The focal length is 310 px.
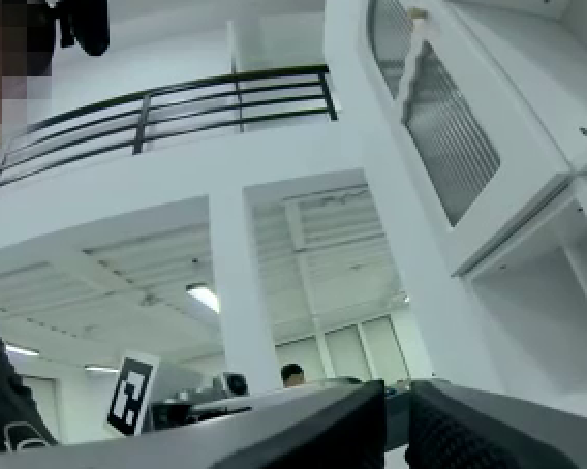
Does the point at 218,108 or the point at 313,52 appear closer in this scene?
the point at 218,108

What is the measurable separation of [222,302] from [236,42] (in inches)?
135.20

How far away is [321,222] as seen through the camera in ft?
9.385

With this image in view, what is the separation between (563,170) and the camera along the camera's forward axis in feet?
0.671

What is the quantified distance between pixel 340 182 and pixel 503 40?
1.814 meters

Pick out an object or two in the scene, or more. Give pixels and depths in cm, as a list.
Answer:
- door (443, 131): 41.9 cm

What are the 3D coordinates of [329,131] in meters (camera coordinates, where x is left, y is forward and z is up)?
(-0.229, 2.113, 0.720)

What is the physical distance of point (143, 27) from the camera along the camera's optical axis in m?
3.470

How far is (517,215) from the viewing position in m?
0.280

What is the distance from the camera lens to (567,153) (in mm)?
208

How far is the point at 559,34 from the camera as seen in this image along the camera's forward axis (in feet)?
1.025

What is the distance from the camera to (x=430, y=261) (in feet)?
4.007

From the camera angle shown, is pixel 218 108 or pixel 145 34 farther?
pixel 145 34

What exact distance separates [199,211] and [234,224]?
403 millimetres

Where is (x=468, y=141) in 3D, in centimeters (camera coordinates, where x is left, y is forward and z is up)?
(-22.5, 35.5, 12.6)

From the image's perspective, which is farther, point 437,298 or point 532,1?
point 437,298

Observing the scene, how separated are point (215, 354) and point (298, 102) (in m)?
4.979

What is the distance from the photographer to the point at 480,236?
0.358m
